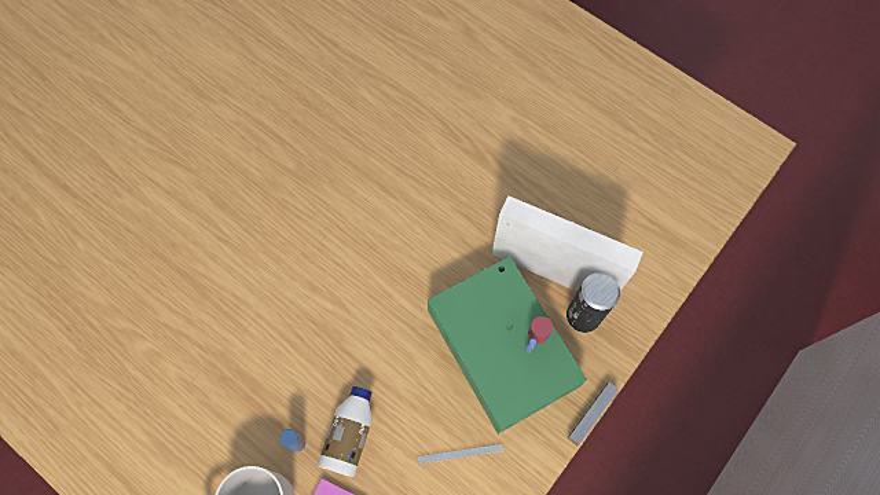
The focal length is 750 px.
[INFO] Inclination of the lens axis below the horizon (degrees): 70
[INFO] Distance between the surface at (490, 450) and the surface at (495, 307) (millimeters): 203
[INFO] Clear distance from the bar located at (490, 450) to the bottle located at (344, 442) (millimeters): 78
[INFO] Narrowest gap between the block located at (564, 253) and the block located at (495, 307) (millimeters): 13
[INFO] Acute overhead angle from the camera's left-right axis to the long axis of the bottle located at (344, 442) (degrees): 74
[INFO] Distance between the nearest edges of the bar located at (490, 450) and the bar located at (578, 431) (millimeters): 94
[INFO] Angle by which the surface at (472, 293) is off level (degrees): 0
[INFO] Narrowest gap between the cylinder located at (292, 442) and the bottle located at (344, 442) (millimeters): 30
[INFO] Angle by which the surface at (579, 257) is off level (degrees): 90
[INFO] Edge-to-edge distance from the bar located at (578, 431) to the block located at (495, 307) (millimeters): 28
